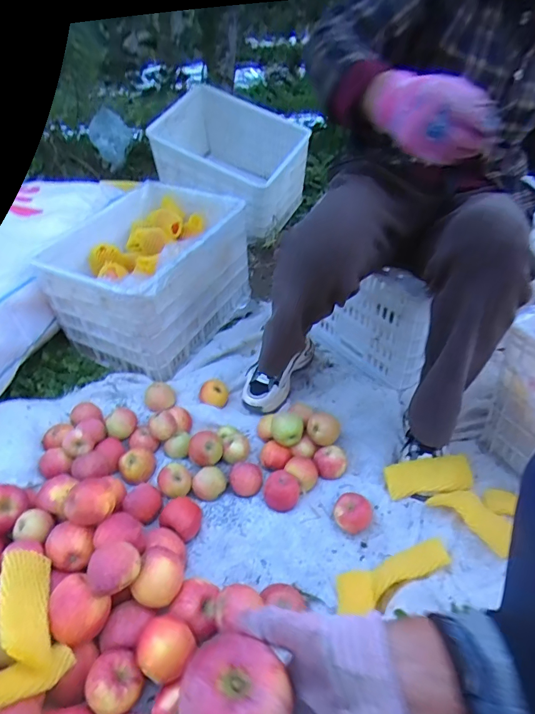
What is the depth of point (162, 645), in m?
0.560
